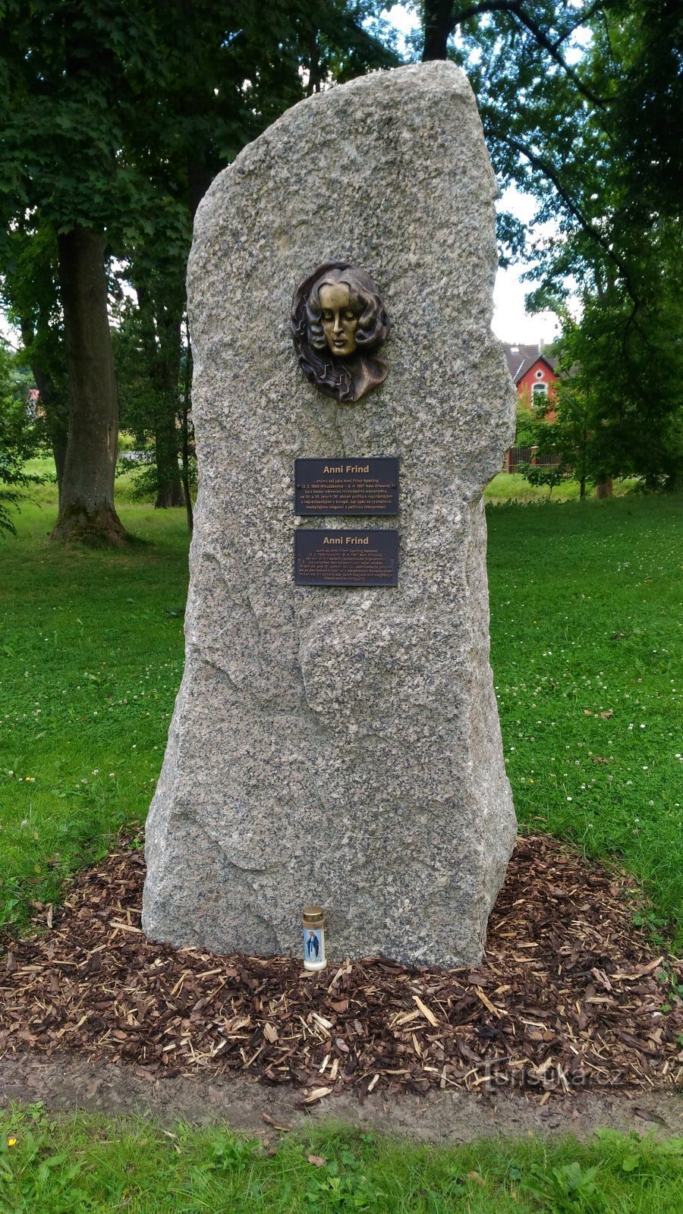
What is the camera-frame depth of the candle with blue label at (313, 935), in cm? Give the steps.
Opposite edges: (313, 906), (315, 971)
Actual span across the view ≈ 28.1 cm
Apparent span = √((315 - 313)² + (971 - 906)²) = 65 px
Focal length ≈ 830 px
Distance = focal length · actual span / apparent span = 830 · 28.1 / 65 = 358.8 cm
